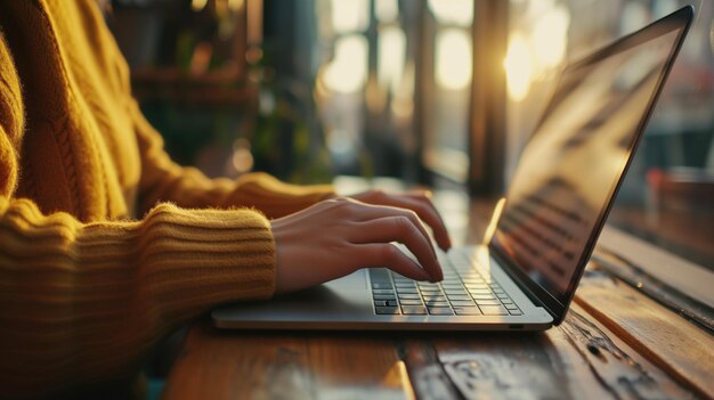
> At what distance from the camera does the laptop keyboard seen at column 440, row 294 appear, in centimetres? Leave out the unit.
59.8
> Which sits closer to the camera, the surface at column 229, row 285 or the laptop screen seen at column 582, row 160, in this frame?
surface at column 229, row 285
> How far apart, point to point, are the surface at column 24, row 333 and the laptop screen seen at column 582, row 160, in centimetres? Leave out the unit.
36.8
